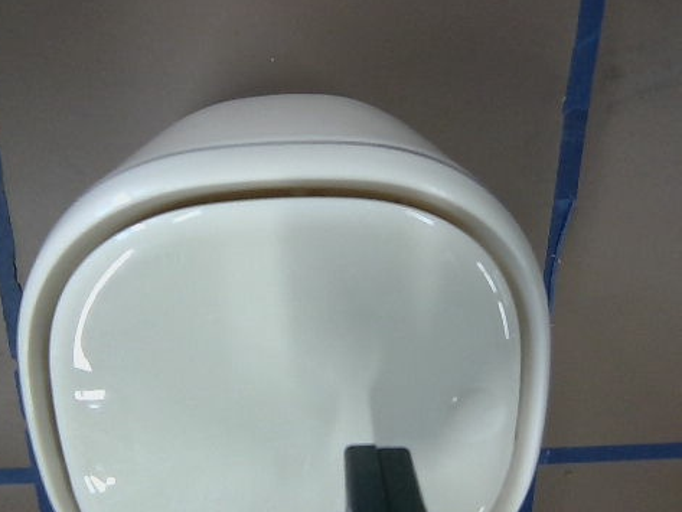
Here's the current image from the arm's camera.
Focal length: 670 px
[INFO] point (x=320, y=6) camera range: 25.6 centimetres.
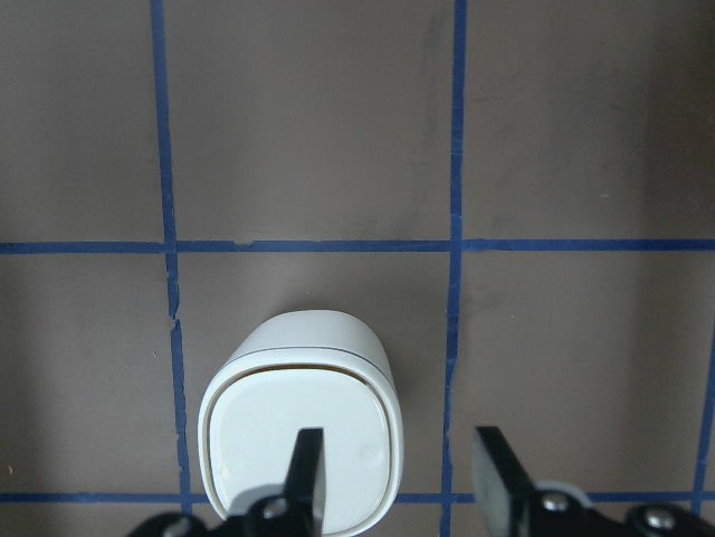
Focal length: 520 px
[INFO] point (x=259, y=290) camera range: 44.8 centimetres.
